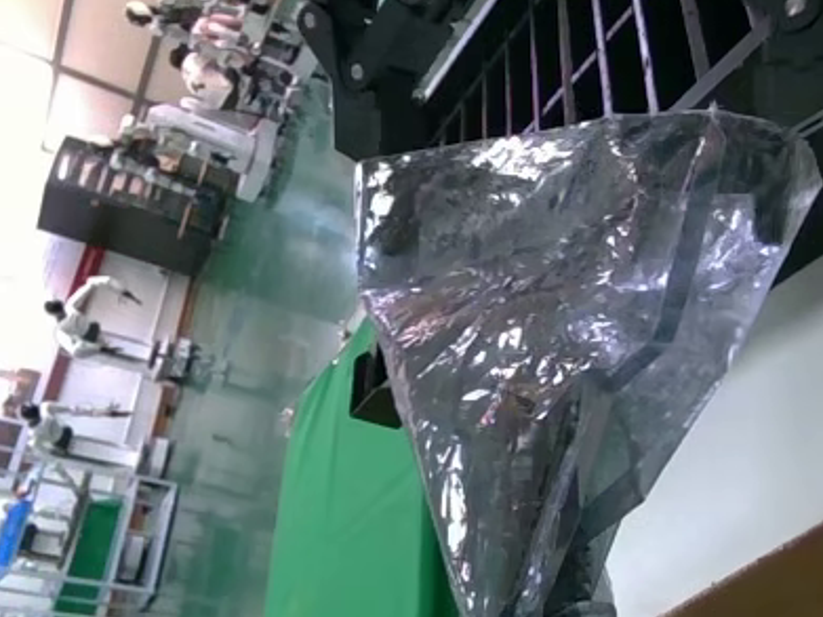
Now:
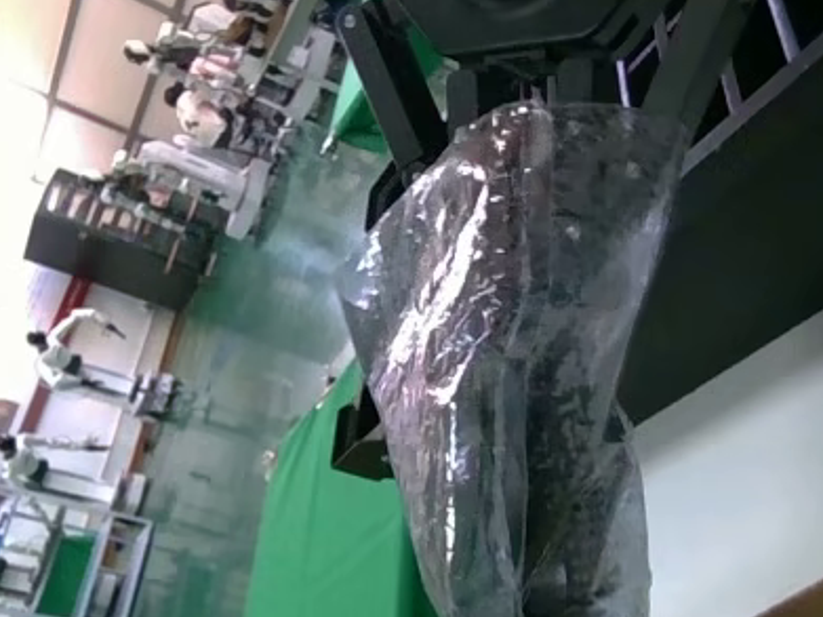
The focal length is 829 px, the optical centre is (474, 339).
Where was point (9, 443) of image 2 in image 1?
[33, 411]
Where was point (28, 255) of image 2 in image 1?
[41, 225]
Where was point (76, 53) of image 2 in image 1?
[79, 18]
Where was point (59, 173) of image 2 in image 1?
[68, 141]
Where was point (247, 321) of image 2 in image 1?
[261, 283]
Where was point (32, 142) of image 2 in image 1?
[39, 110]
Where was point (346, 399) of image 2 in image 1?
[362, 348]
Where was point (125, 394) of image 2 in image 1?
[144, 360]
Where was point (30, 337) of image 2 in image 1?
[48, 307]
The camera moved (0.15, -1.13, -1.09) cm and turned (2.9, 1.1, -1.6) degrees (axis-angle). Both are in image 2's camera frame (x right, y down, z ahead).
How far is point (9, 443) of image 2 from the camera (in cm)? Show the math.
Same point in image 1: (33, 411)
Lens distortion: small
Corrected for the turn = (33, 411) rotated by (-2.9, -1.1, 1.6) degrees = (7, 442)
Disparity in x = 7 - 9 = -2 px, too small to triangulate
Estimated depth ≈ 660.5 cm
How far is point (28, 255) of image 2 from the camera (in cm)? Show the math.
Same point in image 1: (41, 225)
Lens distortion: small
Corrected for the turn = (41, 225) rotated by (-2.9, -1.1, 1.6) degrees = (26, 254)
Disparity in x = 26 - 28 = -2 px, too small to triangulate
Estimated depth ≈ 725.4 cm
